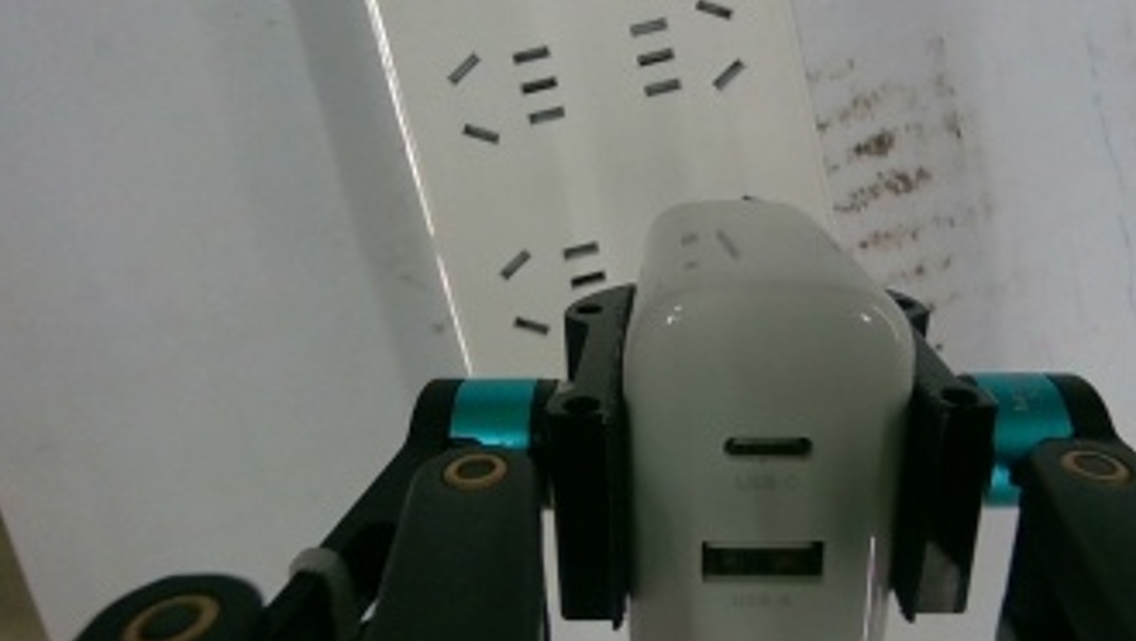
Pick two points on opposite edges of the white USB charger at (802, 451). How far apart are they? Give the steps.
Actual size: about 2.9 cm
Endpoints: (631, 451), (900, 451)
Size in the image = 900 - 631 = 269 px
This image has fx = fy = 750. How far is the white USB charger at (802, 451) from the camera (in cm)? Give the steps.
Depth = focal length * actual size / size in the image = 750 * 2.9 / 269 = 8.1 cm
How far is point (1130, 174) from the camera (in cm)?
19.4
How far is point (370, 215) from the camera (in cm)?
18.5
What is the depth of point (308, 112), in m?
0.182
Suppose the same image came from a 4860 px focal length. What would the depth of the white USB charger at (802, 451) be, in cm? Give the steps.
Depth = focal length * actual size / size in the image = 4860 * 2.9 / 269 = 52.4 cm
